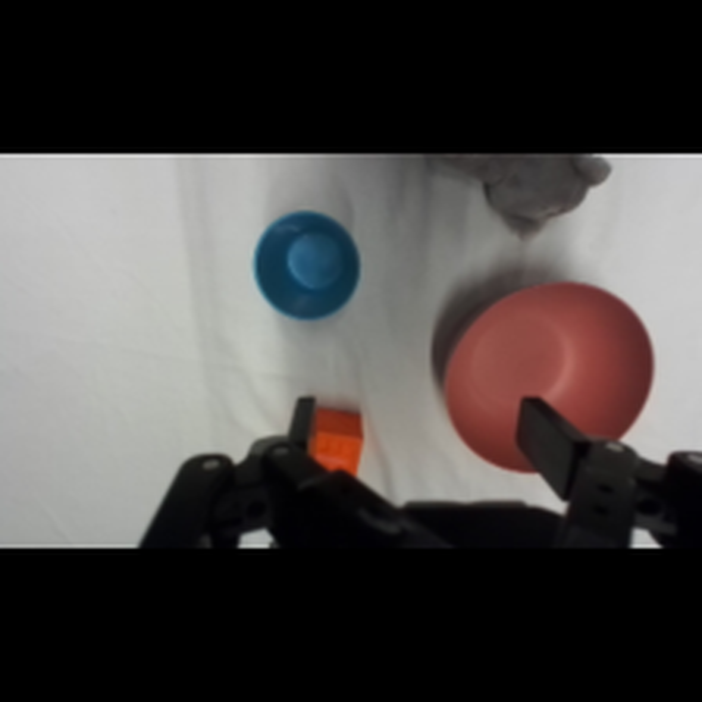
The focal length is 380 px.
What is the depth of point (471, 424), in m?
0.360
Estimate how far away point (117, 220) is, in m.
0.346
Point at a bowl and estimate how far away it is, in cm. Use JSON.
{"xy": [578, 349], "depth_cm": 36.5}
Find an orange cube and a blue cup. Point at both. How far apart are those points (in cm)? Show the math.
Orange cube: at (336, 437), depth: about 35.2 cm
Blue cup: at (308, 267), depth: about 35.3 cm
Difference across the image: about 16.0 cm
Depth difference = 35.3 - 35.2 = 0.1 cm
Total distance = sqrt(difference across the image^2 + depth difference^2) = sqrt(16.0^2 + 0.1^2) = 16.0 cm
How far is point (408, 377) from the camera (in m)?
0.384
